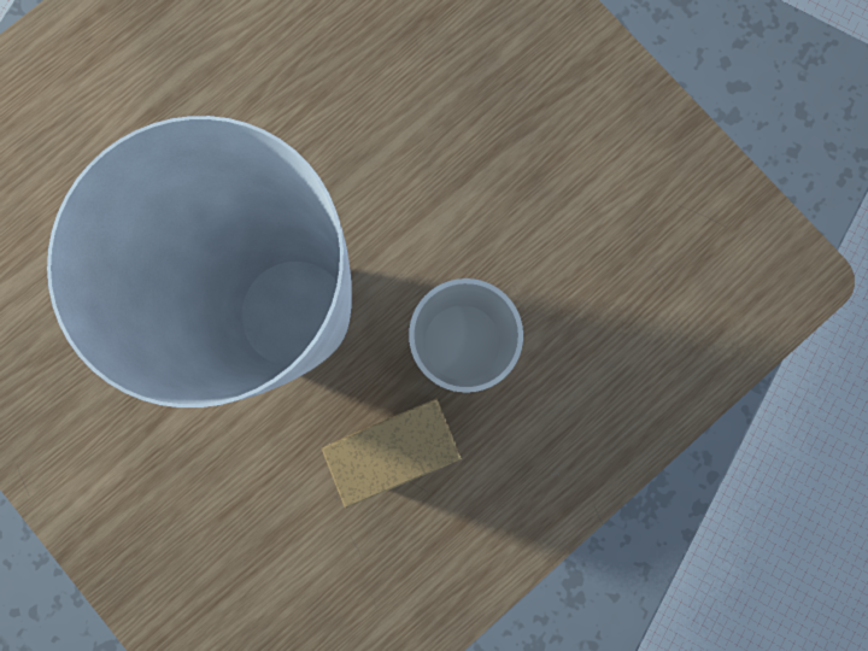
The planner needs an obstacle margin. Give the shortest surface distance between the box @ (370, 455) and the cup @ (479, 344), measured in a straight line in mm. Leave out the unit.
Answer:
6
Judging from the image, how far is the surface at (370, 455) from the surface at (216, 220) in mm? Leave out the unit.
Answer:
129
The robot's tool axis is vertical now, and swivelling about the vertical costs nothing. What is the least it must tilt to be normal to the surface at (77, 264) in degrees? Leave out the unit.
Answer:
86
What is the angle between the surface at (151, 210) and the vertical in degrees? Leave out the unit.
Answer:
6
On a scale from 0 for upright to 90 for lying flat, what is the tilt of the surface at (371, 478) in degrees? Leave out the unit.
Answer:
90
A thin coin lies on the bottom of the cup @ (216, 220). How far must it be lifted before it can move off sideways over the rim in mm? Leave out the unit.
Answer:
155
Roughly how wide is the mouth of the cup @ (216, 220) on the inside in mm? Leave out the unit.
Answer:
97
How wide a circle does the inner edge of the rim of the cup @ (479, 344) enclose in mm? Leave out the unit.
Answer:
51
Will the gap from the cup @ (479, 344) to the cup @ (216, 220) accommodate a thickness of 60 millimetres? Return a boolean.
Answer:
false
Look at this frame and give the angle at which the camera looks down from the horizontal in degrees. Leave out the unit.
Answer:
84
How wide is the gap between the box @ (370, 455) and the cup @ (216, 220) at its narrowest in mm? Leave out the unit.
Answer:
32
